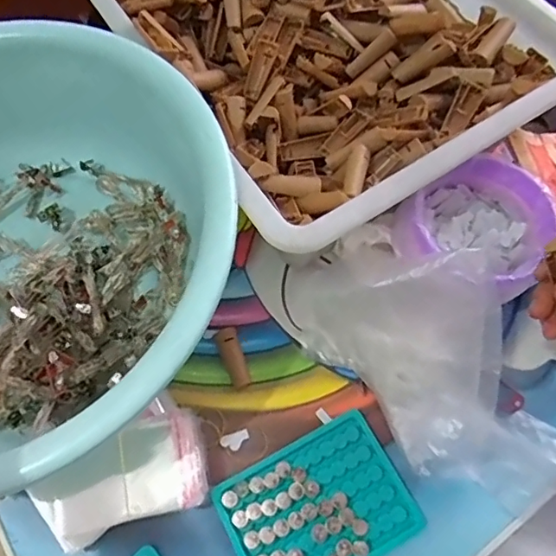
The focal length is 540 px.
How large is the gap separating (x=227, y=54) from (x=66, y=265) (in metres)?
0.246

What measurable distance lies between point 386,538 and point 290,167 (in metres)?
0.297

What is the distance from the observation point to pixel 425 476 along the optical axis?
422mm

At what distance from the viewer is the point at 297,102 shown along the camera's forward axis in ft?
1.571

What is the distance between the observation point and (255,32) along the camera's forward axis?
47.1cm

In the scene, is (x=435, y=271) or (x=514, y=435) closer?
(x=435, y=271)

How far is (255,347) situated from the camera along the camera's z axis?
0.468 metres

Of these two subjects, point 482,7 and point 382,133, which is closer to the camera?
point 382,133

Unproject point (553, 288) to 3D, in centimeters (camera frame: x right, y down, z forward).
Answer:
(16.3, 0.5, 32.8)

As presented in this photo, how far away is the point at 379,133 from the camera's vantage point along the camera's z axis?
42.0 centimetres

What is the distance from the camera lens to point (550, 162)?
1.549 feet

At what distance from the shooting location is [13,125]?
48.4cm

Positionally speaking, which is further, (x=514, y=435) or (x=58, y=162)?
(x=58, y=162)

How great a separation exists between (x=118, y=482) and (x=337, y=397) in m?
0.180

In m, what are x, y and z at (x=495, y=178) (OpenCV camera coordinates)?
(0.177, -0.082, 0.445)

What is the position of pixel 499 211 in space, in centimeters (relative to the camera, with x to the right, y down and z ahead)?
(18.6, -5.7, 46.1)

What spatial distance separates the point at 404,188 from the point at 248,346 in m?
0.191

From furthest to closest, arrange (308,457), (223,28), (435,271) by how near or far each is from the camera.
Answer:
(223,28) → (308,457) → (435,271)

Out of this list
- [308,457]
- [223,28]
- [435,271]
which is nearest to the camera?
[435,271]

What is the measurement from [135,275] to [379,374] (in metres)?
0.223

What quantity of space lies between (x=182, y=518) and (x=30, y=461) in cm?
14.2

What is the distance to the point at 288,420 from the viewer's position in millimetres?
443

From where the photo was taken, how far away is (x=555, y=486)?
425 millimetres
